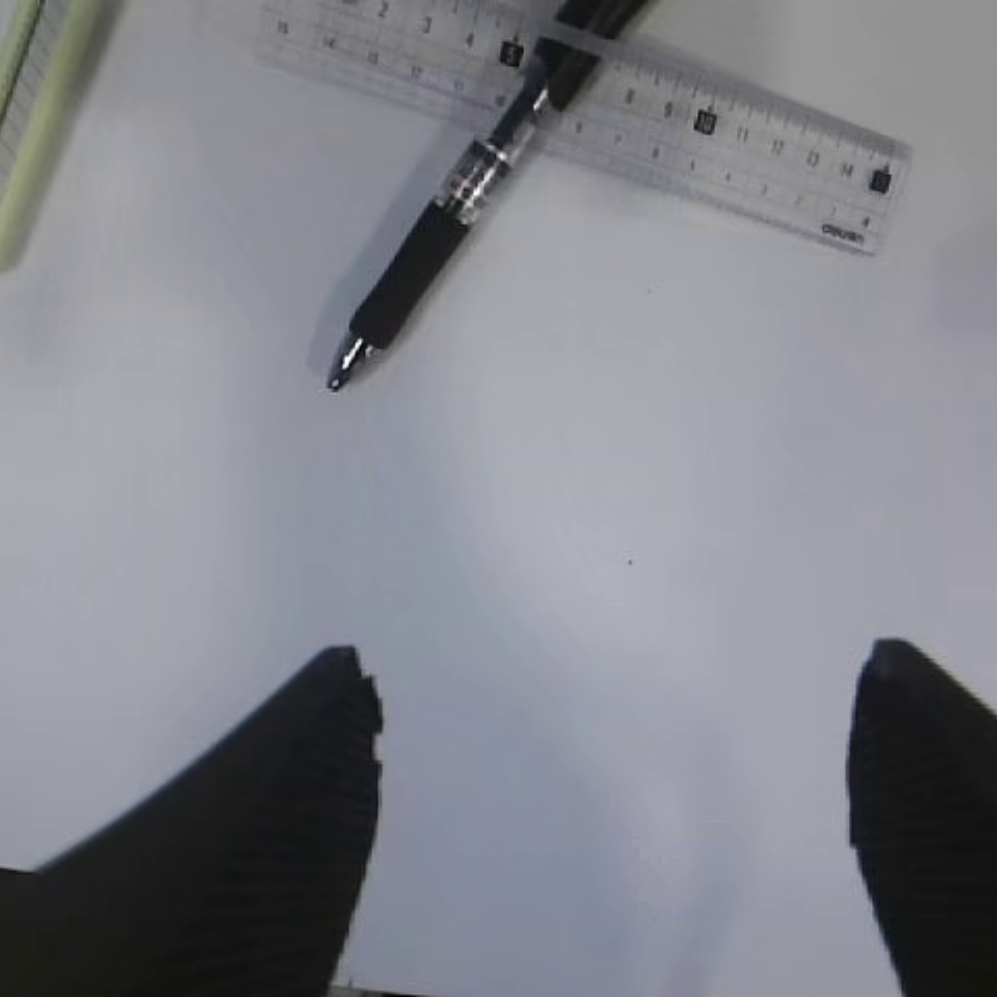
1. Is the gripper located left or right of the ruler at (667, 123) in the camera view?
left
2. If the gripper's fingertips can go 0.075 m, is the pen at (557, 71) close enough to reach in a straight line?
nope
